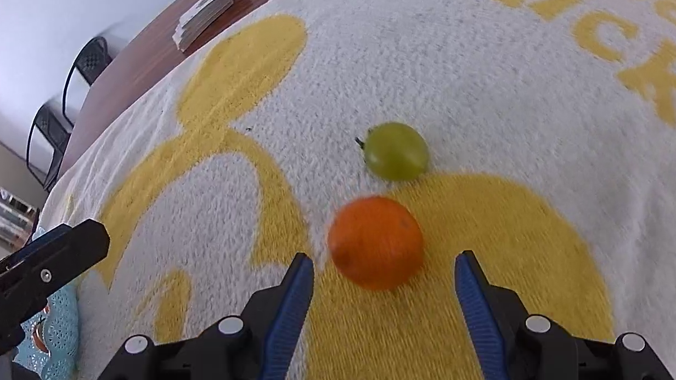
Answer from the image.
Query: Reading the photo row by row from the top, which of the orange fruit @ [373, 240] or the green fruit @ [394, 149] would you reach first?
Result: The green fruit.
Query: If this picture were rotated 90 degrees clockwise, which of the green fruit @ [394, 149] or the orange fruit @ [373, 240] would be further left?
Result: The orange fruit.
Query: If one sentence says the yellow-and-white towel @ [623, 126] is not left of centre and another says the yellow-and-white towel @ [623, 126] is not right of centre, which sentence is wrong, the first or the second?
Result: The second.
